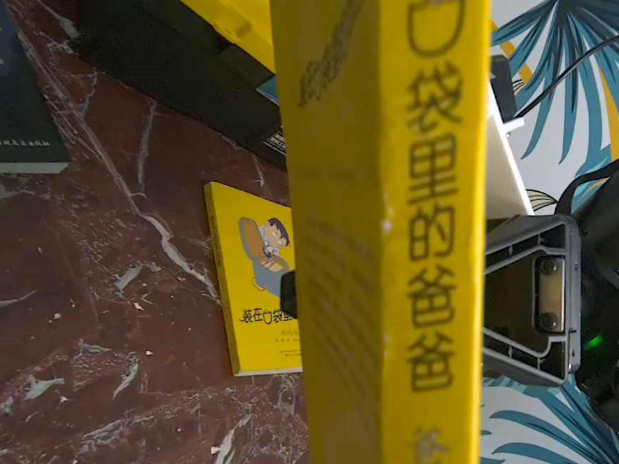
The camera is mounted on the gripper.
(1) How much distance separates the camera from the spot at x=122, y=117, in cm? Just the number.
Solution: 54.8
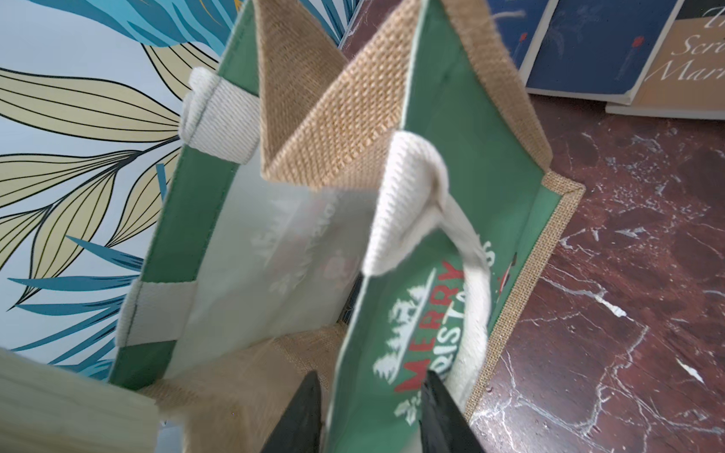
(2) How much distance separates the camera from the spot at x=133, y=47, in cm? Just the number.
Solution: 32.7
